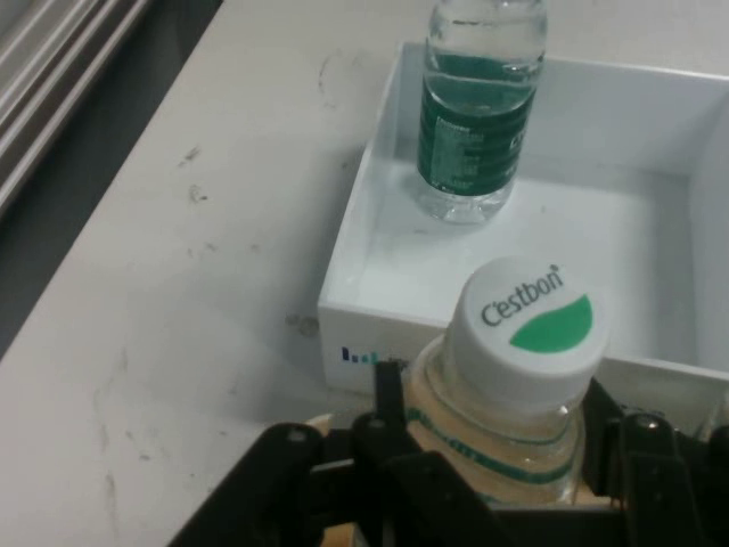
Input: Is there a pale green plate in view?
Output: No.
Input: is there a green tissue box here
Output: No.
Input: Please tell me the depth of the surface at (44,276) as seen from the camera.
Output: 0.702 m.
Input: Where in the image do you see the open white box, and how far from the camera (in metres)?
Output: (376,284), 0.406 m
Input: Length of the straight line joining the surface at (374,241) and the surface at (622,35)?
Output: 0.278 m.
